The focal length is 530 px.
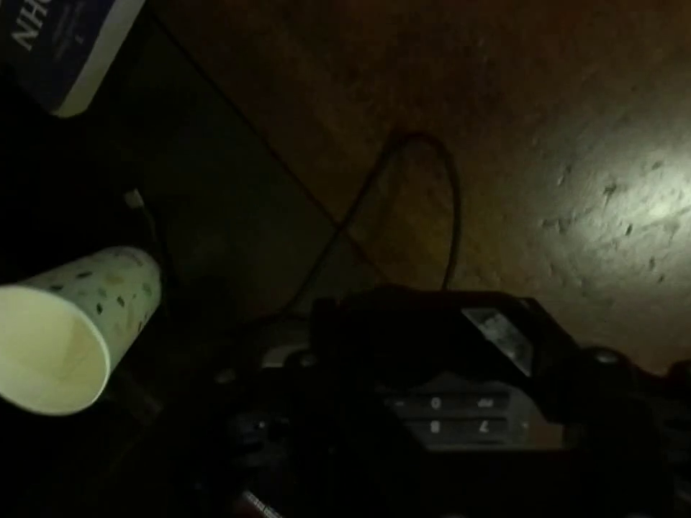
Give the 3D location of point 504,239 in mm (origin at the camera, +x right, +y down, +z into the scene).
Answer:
(108, -14, 364)

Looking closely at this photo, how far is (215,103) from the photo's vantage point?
35.4 cm

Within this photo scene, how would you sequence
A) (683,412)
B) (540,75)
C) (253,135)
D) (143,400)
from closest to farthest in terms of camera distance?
(683,412) < (540,75) < (253,135) < (143,400)

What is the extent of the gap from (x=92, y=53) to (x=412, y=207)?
0.737ft

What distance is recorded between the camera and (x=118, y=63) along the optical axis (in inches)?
13.86

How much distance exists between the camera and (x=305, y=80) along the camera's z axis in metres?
0.343

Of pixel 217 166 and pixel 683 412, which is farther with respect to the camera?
pixel 217 166

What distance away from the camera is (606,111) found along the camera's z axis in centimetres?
33.1

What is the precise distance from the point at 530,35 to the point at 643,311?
0.202 meters

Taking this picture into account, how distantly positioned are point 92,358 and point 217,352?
12.0 centimetres

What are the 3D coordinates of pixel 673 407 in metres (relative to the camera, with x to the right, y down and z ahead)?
(0.070, 0.032, 0.115)

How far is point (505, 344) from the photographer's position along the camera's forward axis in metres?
0.159

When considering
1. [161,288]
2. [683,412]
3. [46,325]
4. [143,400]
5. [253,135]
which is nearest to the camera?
[683,412]

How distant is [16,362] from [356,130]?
0.255 meters

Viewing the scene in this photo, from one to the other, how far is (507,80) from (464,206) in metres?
0.083

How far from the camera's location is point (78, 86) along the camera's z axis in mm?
332

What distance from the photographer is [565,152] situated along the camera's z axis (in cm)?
34.2

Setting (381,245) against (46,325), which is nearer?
(46,325)

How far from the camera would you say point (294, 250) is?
38.2 centimetres

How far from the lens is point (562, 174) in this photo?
346 millimetres

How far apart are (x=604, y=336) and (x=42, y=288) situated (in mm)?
365

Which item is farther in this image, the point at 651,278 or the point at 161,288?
the point at 161,288

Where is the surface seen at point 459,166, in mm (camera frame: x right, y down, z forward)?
(75, -61, 351)
